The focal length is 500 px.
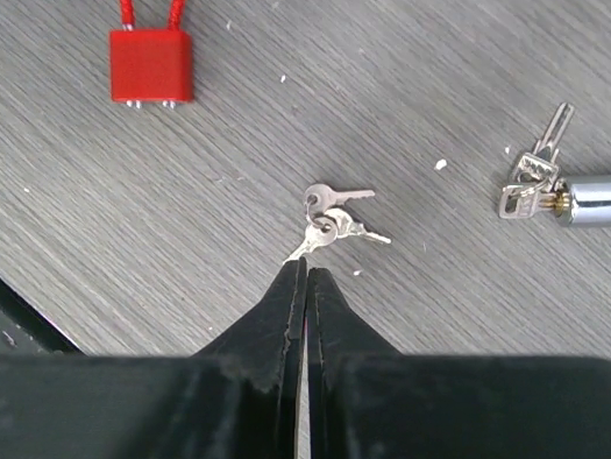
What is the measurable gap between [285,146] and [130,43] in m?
0.080

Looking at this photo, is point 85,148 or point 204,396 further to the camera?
point 85,148

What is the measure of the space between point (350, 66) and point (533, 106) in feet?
0.266

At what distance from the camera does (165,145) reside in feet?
0.787

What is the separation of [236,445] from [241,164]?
199mm

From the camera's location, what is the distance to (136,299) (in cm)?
25.5

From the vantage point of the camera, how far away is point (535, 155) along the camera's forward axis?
0.214m

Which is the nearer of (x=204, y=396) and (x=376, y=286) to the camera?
(x=204, y=396)

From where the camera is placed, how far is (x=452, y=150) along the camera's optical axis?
0.726 feet

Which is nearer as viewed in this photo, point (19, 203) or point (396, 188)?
point (396, 188)

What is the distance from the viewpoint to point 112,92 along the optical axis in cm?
22.0

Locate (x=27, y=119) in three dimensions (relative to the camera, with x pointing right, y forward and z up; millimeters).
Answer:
(-137, 248, 54)

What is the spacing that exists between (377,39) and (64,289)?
0.197 metres

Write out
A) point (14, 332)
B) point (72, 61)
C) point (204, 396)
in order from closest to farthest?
point (204, 396) → point (72, 61) → point (14, 332)

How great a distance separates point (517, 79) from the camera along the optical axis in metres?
0.213

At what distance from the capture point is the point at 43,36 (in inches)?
9.46

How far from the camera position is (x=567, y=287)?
0.223 metres

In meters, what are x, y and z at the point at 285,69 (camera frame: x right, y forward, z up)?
(-0.009, 0.226, 0.072)

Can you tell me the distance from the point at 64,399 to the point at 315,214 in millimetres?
202

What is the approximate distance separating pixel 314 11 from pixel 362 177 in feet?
0.252

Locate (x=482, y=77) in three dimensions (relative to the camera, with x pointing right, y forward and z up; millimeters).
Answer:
(77, 215, 66)

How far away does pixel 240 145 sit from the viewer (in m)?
0.235

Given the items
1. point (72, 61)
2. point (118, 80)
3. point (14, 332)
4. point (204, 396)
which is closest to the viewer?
point (204, 396)
